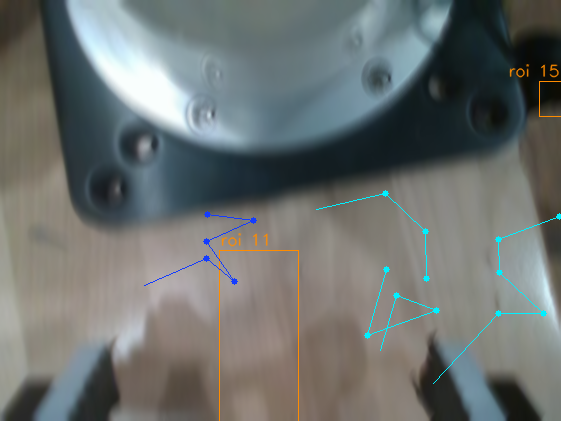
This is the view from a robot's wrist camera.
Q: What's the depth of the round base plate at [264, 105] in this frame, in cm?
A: Approximately 16 centimetres.
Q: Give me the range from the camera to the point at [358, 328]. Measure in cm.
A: Approximately 17 centimetres.
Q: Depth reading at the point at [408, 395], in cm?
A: Approximately 17 centimetres.
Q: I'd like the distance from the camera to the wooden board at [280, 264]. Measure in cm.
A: Approximately 17 centimetres.
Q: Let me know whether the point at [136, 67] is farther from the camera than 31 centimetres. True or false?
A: False.
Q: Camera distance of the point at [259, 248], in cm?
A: Approximately 17 centimetres.
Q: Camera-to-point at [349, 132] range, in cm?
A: Approximately 16 centimetres.
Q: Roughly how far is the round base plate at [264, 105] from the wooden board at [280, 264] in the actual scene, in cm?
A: Approximately 5 centimetres.
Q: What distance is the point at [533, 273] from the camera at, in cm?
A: Approximately 17 centimetres.
